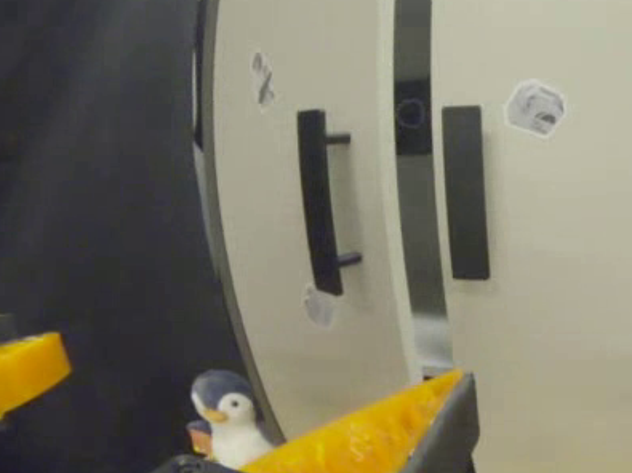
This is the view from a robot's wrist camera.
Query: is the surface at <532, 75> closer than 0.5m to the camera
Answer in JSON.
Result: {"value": true}
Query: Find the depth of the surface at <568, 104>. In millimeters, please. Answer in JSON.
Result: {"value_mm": 319}
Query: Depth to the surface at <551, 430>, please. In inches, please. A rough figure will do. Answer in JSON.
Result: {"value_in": 16}
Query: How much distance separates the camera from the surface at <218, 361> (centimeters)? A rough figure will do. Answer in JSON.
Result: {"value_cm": 135}
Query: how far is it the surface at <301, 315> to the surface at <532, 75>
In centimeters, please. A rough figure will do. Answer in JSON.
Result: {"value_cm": 29}
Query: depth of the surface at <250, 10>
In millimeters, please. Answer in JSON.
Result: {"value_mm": 413}
